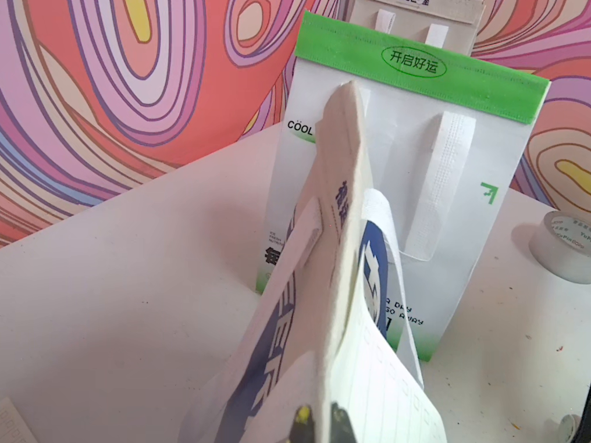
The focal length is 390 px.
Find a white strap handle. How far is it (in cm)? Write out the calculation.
Position in the image: (458, 127)
Opposite edges: (419, 259), (461, 114)
Apparent size = √((461 - 419)² + (259 - 114)²) = 151 px
Actual size ≈ 11.6 cm
Distance from the camera = focal length × actual size / apparent size = 390 × 11.6 / 151 = 30.0 cm
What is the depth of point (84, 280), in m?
0.42
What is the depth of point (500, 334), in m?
0.45
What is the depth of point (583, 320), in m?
0.49
